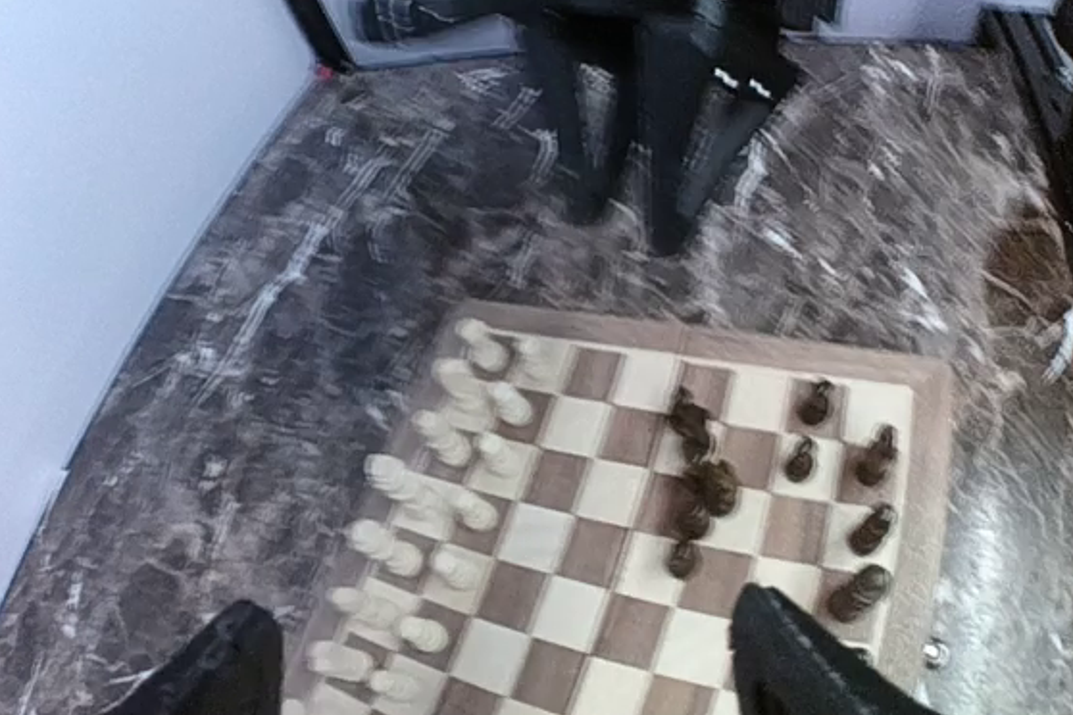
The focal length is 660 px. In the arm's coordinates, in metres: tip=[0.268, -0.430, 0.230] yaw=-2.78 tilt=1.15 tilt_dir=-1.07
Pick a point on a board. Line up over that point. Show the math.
Board: pixel (579, 642)
Going straight down, the gripper lands at: (644, 702)
Offset right in the picture ≈ -0.027 m
Offset up in the picture ≈ 0.030 m
Picture right, in the arm's axes = (cos(yaw), sin(yaw)) = (cos(-2.78), sin(-2.78)) = (-0.935, -0.354)
Picture up, in the arm's axes = (-sin(yaw), cos(yaw)) = (0.354, -0.935)
Move = offset right · picture right + offset up · picture up = -0.027 · (-0.935, -0.354) + 0.030 · (0.354, -0.935) = (0.036, -0.018) m
Goal = tip + move = (0.268, -0.430) + (0.036, -0.018) = (0.304, -0.448) m
Distance to move = √(0.036² + (-0.018)²) = 0.040 m
Already lined up (within 0.02 m)? 0.040 ≥ 0.02, so no
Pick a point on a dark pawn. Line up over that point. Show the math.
Dark pawn: pixel (852, 598)
Going straight down, the gripper lands at: (644, 702)
Offset right in the picture ≈ 0.087 m
Offset up in the picture ≈ 0.023 m
Picture right, in the arm's axes = (cos(yaw), sin(yaw)) = (cos(-2.78), sin(-2.78)) = (-0.935, -0.354)
Picture up, in the arm's axes = (-sin(yaw), cos(yaw)) = (0.354, -0.935)
Move = offset right · picture right + offset up · picture up = 0.087 · (-0.935, -0.354) + 0.023 · (0.354, -0.935) = (-0.073, -0.052) m
Goal = tip + move = (0.268, -0.430) + (-0.073, -0.052) = (0.195, -0.482) m
Distance to move = √((-0.073)² + (-0.052)²) = 0.090 m
Already lined up (within 0.02 m)? 0.090 ≥ 0.02, so no
